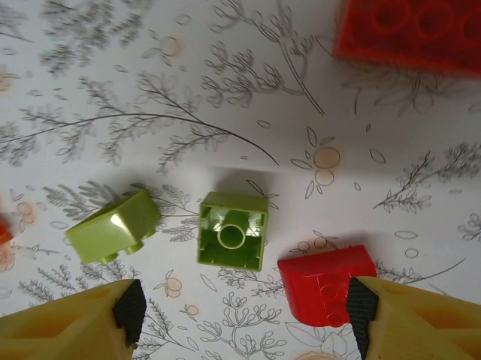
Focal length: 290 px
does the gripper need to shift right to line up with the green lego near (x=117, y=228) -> no
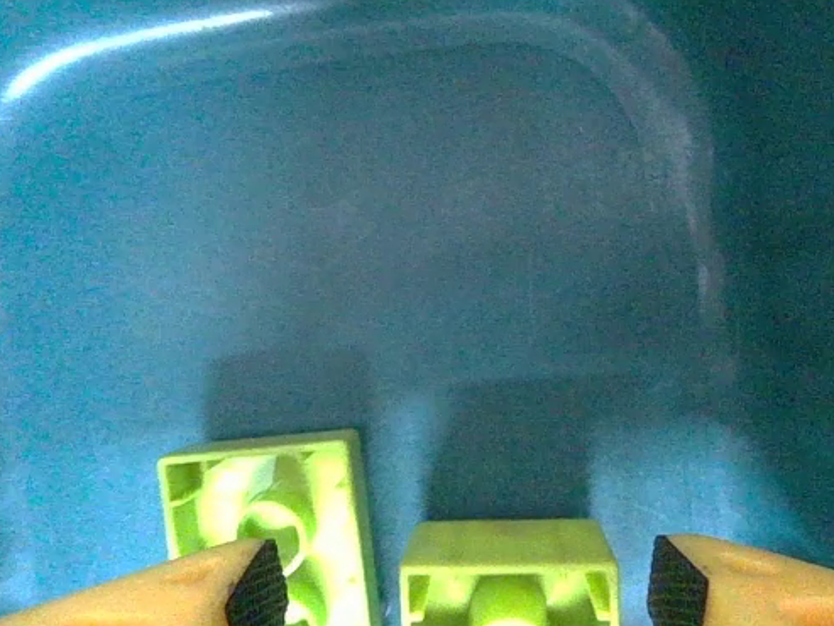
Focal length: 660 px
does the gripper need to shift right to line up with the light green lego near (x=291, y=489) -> no
